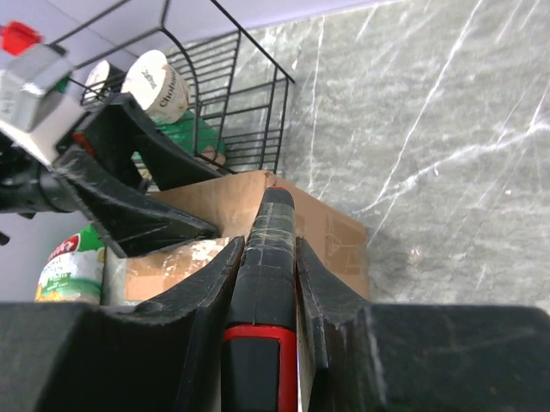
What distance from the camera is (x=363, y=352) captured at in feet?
0.122

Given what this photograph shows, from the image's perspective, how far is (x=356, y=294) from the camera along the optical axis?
8.6 centimetres

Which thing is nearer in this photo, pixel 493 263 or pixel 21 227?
pixel 493 263

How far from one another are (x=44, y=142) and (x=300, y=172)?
0.339 meters

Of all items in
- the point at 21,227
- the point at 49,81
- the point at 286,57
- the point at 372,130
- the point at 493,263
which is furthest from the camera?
the point at 21,227

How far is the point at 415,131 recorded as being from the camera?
0.427 metres

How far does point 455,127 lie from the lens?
0.402 meters

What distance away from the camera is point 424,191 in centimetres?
40.3

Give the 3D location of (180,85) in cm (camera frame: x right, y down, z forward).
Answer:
(-13.5, -16.0, 45.4)

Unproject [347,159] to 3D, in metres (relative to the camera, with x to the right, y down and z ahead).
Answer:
(0.092, -0.063, 0.471)

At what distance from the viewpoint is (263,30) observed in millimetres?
638

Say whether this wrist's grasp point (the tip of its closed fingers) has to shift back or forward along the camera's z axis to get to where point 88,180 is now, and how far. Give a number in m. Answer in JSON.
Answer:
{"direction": "forward", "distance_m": 0.081}

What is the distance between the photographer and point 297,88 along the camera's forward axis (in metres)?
0.554

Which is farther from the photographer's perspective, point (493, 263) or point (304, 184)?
point (304, 184)

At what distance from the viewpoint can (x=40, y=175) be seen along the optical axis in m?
0.270

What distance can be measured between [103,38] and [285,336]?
975 millimetres

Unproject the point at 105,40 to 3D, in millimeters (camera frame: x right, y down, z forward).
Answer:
(-440, -408, 835)

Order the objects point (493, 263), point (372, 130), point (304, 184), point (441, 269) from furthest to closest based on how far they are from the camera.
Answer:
1. point (304, 184)
2. point (372, 130)
3. point (441, 269)
4. point (493, 263)

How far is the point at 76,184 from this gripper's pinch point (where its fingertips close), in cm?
15.9

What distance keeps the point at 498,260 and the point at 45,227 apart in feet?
2.934

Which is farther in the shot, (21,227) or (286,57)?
(21,227)

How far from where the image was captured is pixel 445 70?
0.425m

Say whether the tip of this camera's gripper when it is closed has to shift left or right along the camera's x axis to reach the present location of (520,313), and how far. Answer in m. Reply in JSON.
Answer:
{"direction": "right", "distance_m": 0.029}

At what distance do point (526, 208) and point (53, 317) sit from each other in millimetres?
413

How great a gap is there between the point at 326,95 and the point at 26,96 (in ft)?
1.311

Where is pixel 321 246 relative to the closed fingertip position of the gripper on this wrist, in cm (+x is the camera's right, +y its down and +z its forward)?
(4.4, 2.3, 17.6)

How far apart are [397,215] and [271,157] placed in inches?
8.87
